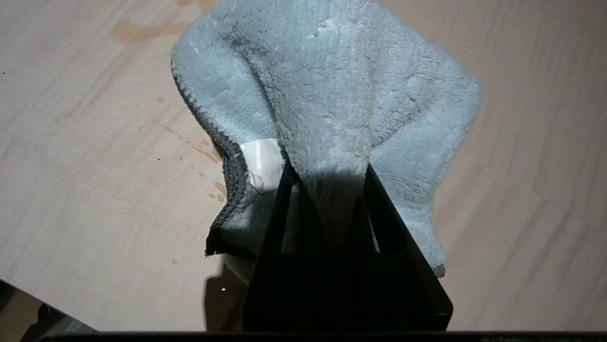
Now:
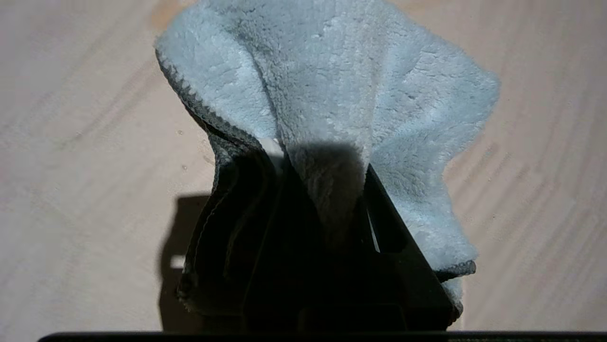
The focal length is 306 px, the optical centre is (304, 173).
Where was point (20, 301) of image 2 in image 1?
[35, 220]
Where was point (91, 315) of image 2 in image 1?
[82, 229]
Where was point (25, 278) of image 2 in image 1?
[38, 205]
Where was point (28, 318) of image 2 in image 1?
[41, 231]
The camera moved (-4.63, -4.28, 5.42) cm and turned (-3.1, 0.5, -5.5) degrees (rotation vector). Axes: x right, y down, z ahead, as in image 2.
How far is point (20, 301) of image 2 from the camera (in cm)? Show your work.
Match in image 1: (35, 220)
Lens distortion: small
Without the rotation = (35, 220) rotated by (3.1, -0.5, 5.5) degrees = (29, 177)
Disparity in y = 177 − 301 = -124 px
Pixels from centre = 177 − 173 = 4 px
Depth = (focal length × move down − pixels from centre × move ahead) / disparity = (306 × (-4.28) − 4 × 5.42) / (-124) = (-1309.68 − 21.68) / (-124) = -1331.36 / (-124) = 10.7 cm
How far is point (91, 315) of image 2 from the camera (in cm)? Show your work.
Match in image 1: (82, 229)
Lens distortion: small
Without the rotation = (82, 229) rotated by (3.1, -0.5, 5.5) degrees = (76, 191)
Disparity in y = 191 − 315 = -124 px
Pixels from centre = 191 − 173 = 18 px
Depth = (focal length × move down − pixels from centre × move ahead) / disparity = (306 × (-4.28) − 18 × 5.42) / (-124) = (-1309.68 − 97.56) / (-124) = -1407.24 / (-124) = 11.3 cm
